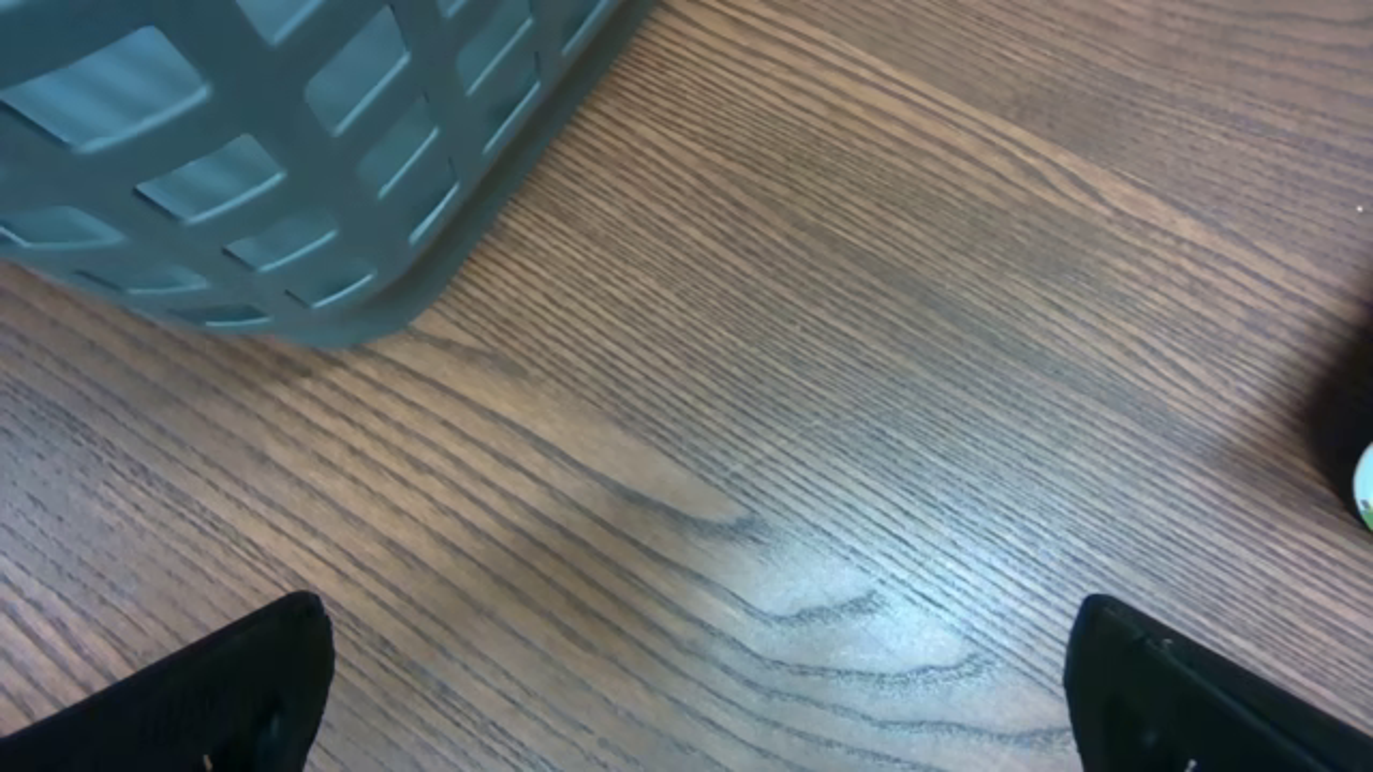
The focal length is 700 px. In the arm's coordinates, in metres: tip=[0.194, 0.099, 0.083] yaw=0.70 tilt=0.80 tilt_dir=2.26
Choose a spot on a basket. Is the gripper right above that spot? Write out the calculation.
Basket: pixel (269, 151)
Going straight down, the gripper lands at: (678, 634)
Gap right in the picture ≈ -0.068 m
Gap up in the picture ≈ 0.073 m
Picture right, in the arm's axes = (cos(yaw), sin(yaw)) = (cos(0.70), sin(0.70)) = (0.765, 0.644)
Picture up, in the arm's axes = (-sin(yaw), cos(yaw)) = (-0.644, 0.765)
Move = gap right × picture right + gap up × picture up = -0.068 × (0.765, 0.644) + 0.073 × (-0.644, 0.765) = (-0.099, 0.012) m
Goal = tip + move = (0.194, 0.099) + (-0.099, 0.012) = (0.095, 0.111) m
Distance to move = √((-0.099)² + 0.012²) = 0.100 m
Lined up (within 0.02 m)? 0.100 ≥ 0.02, so no
